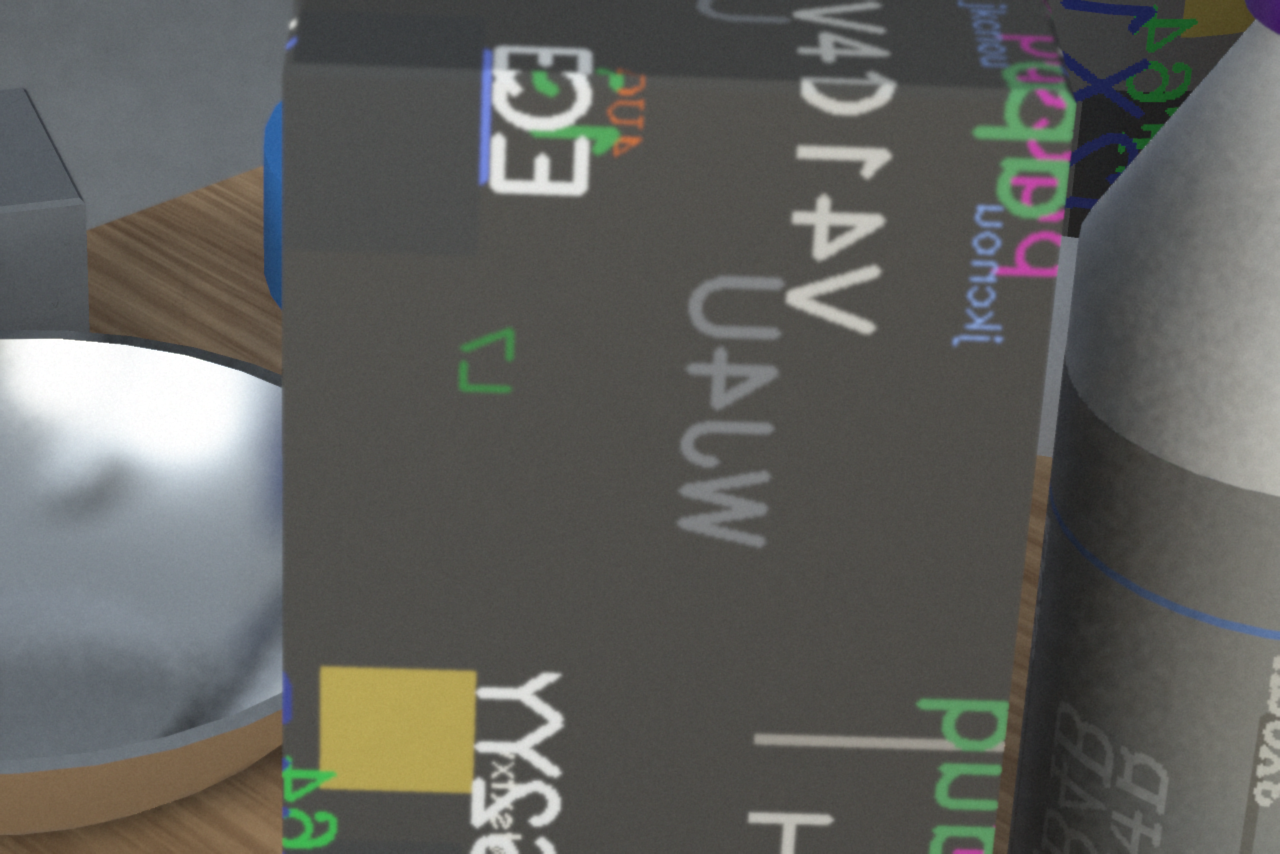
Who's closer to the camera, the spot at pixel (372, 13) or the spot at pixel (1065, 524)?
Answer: The spot at pixel (372, 13).
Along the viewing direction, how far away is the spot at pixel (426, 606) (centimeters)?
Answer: About 35.2 cm.
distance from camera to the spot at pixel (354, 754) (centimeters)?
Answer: About 36.0 cm.
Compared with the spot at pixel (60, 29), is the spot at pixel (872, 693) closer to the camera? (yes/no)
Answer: Yes.
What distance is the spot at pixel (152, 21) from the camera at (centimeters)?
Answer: About 299.6 cm.
